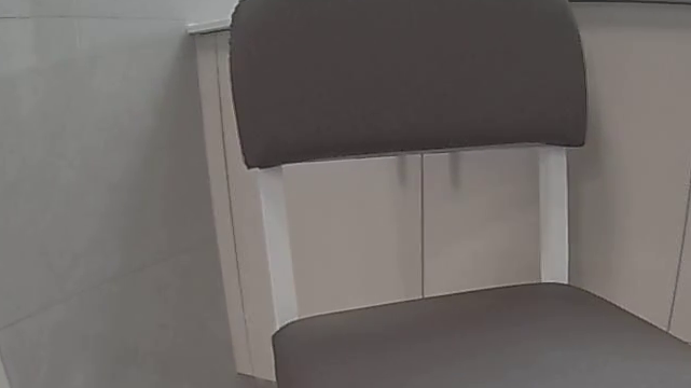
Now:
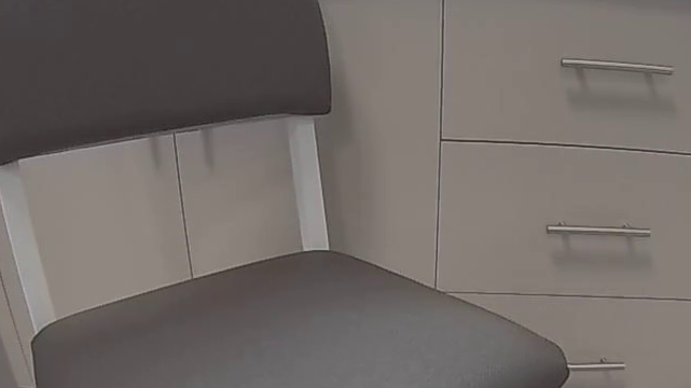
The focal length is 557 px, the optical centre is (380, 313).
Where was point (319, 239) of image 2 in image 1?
[559, 272]
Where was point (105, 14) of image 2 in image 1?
[375, 34]
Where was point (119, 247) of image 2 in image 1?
[355, 255]
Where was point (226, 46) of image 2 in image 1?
[489, 73]
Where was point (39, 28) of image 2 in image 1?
[312, 43]
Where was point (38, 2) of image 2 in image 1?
[312, 18]
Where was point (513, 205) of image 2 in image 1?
out of view
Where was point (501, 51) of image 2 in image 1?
out of view
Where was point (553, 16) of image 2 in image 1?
out of view
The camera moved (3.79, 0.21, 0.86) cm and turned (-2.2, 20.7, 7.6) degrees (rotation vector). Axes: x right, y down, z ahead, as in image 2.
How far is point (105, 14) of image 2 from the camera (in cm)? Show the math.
In image 1: (375, 34)
Lens distortion: too large to triangulate
Depth by eye ~ 45.6 cm
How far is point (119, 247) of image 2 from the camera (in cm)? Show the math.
In image 1: (355, 255)
Lens distortion: too large to triangulate
Depth by eye ~ 82.7 cm
